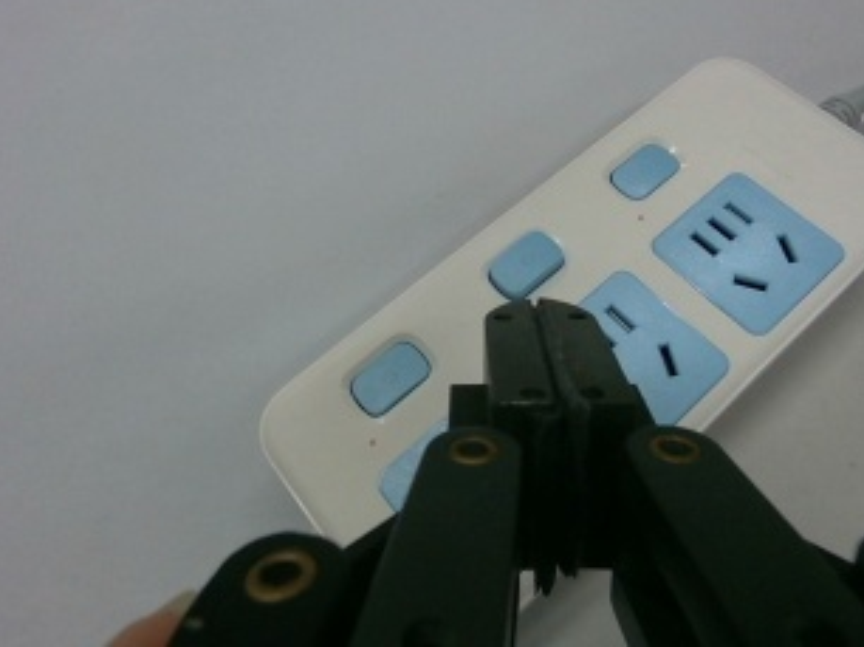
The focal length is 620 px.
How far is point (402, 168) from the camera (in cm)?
20.4
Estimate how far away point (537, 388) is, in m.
0.083
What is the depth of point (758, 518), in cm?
6.0
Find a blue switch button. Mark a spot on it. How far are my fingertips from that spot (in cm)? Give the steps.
Where the fingertips would meet: pixel (538, 349), depth: about 11.4 cm
Blue switch button: pixel (396, 371), depth: about 14.1 cm
Ahead = object depth - fingertip depth = 14.1 - 11.4 = 2.7 cm
Right of the fingertips: about -3.0 cm
Down from the fingertips: about 0.7 cm
Total distance = sqrt(ahead^2 + right^2 + down^2) = sqrt(2.7^2 + (-3.0)^2 + 0.7^2) = 4.1 cm
